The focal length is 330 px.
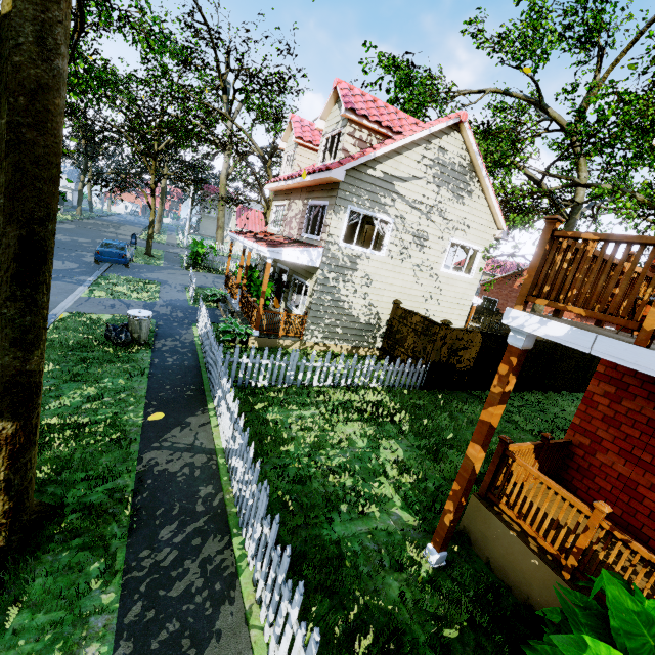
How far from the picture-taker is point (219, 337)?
38.3 feet

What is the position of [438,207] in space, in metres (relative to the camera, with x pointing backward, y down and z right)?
(-12.89, -4.73, 4.37)

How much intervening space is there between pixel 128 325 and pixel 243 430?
5525 mm

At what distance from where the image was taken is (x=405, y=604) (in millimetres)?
4090

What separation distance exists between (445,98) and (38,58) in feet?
106

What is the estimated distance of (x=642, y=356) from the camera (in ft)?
9.32

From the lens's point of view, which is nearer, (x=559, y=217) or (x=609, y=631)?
(x=609, y=631)

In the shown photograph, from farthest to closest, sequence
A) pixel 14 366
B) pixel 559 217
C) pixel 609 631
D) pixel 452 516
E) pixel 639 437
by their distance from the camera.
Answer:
1. pixel 639 437
2. pixel 452 516
3. pixel 559 217
4. pixel 14 366
5. pixel 609 631

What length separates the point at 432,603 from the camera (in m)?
4.18

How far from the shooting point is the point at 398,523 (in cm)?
531

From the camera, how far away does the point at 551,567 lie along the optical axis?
417cm

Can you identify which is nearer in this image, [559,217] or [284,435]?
[559,217]

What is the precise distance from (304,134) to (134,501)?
15.7 metres

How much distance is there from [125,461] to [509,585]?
6083 millimetres

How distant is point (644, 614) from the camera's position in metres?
1.84

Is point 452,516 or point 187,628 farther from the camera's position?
point 452,516

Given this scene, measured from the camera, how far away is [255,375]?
8.62 m

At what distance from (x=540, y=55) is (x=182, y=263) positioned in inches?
1071

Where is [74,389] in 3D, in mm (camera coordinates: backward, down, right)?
(-6953, 1315, -5378)

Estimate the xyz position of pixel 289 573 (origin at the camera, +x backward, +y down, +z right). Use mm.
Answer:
(-4137, 3109, -485)

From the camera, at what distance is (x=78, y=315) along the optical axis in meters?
10.8

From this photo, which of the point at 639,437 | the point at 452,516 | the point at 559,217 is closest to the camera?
the point at 559,217

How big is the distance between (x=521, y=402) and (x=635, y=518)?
7.90 metres
